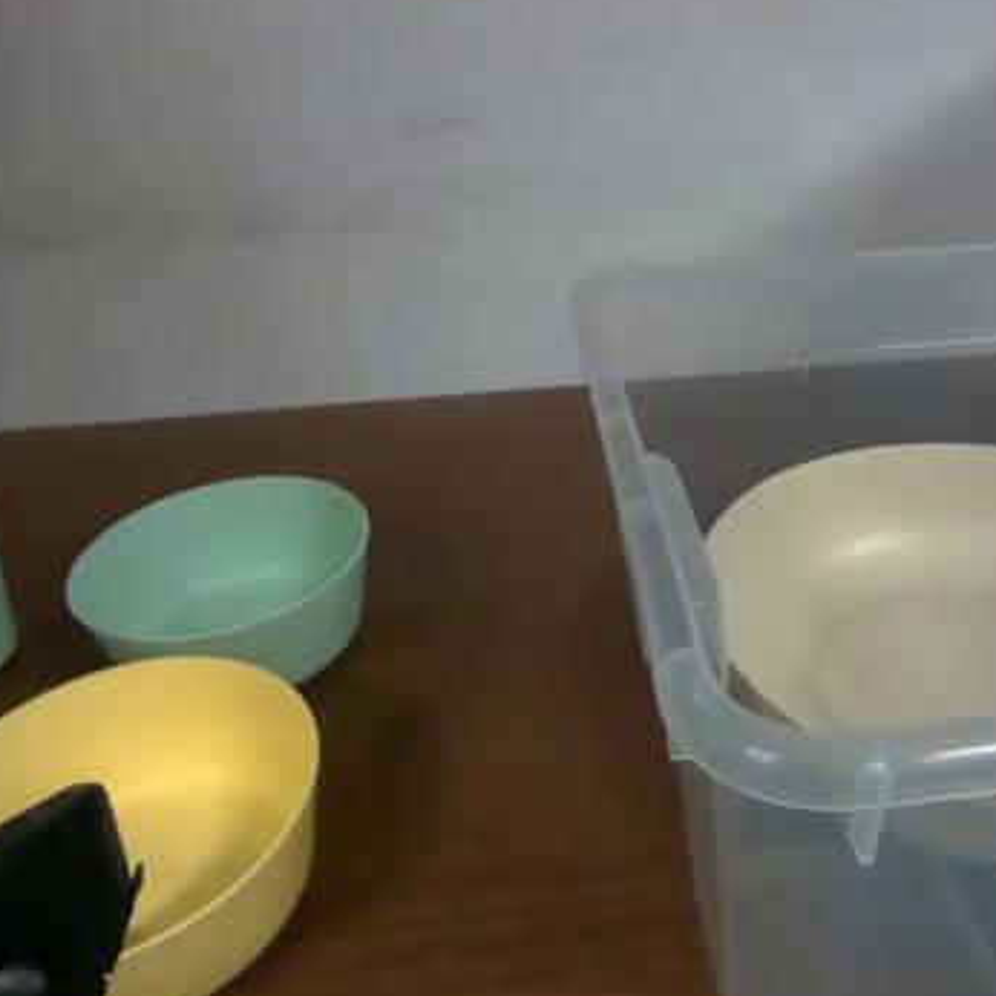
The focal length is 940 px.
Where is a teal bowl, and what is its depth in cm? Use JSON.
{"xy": [223, 571], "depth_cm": 42.4}
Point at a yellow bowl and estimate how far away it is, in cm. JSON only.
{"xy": [185, 729], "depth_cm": 31.7}
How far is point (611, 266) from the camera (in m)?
0.589
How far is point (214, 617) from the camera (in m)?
0.410
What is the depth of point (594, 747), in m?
0.338
